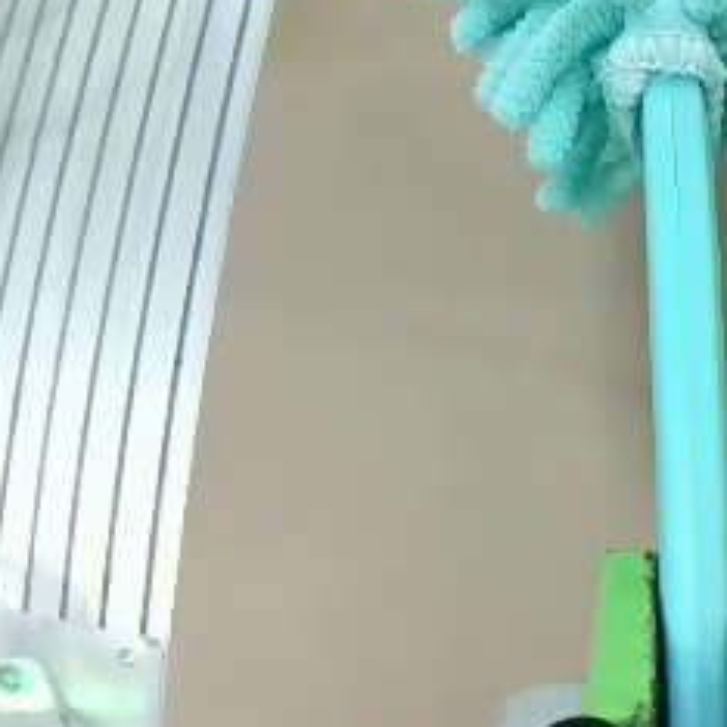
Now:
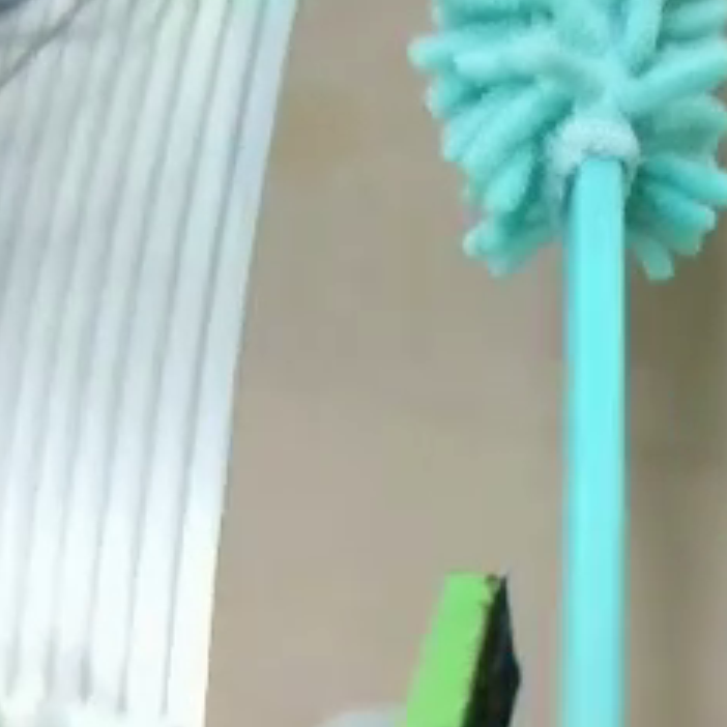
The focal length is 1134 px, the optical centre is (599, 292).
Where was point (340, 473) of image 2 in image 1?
[325, 394]
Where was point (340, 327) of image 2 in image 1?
[332, 233]
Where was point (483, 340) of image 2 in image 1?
[485, 253]
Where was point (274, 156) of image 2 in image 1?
[273, 43]
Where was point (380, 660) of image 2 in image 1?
[358, 601]
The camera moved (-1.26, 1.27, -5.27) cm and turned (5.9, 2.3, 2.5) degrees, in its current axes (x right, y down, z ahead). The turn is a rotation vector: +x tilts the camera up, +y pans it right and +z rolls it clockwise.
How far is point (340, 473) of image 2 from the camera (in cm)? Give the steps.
In image 1: (325, 394)
Lens distortion: small
With the camera's turn undone = (325, 394) rotated by (-5.9, -2.3, -2.5) degrees = (279, 528)
Shift in x = 279 - 340 = -61 px
Pixels from centre = 279 - 599 = -320 px
Depth = (focal length × move right - pixels from centre × move ahead) / shift = (1134 × (-1.26) - (-320) × (-5.27)) / (-61) = (-1428.84 - 1686.4) / (-61) = -3115.24 / (-61) = 51.1 cm
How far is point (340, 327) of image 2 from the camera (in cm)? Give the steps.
In image 1: (332, 233)
Lens distortion: small
With the camera's turn undone = (332, 233) rotated by (-5.9, -2.3, -2.5) degrees = (284, 363)
Shift in x = 284 - 340 = -56 px
Pixels from centre = 284 - 599 = -315 px
Depth = (focal length × move right - pixels from centre × move ahead) / shift = (1134 × (-1.26) - (-315) × (-5.27)) / (-56) = (-1428.84 - 1660.05) / (-56) = -3088.89 / (-56) = 55.2 cm
